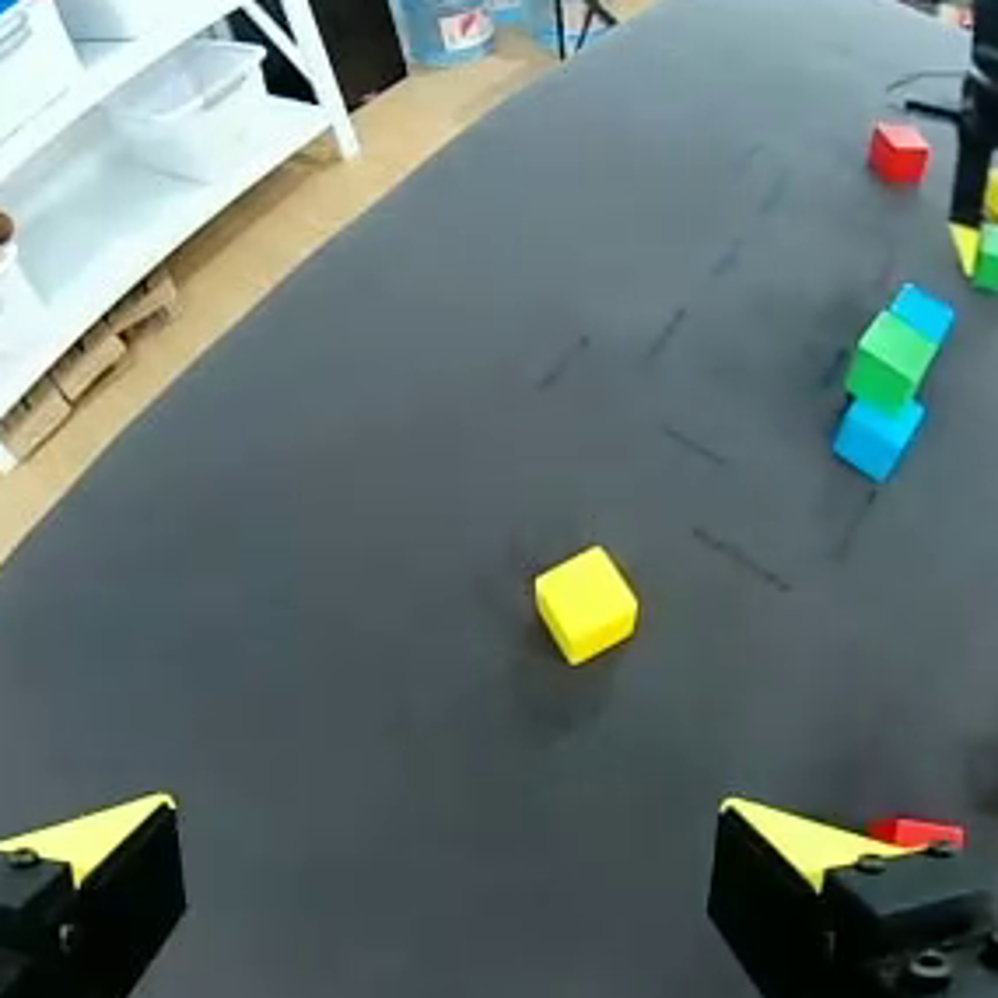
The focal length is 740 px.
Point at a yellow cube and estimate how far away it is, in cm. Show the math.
Location: (586, 597)
Opposite edges: (546, 626), (626, 582)
Size in pixels = sqrt((626 - 546)**2 + (626 - 582)**2) = 91 px
Real size ~ 3.6 cm
Depth = focal length * real size / size in pixels = 740 * 3.6 / 91 = 29.3 cm
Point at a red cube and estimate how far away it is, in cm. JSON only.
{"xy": [894, 148], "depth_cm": 36.1}
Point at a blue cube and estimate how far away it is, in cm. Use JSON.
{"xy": [873, 439], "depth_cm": 28.6}
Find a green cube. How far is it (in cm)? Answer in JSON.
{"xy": [894, 351], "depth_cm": 26.4}
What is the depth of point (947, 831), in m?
0.209
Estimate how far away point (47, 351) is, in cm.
137.5
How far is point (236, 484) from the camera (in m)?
0.368
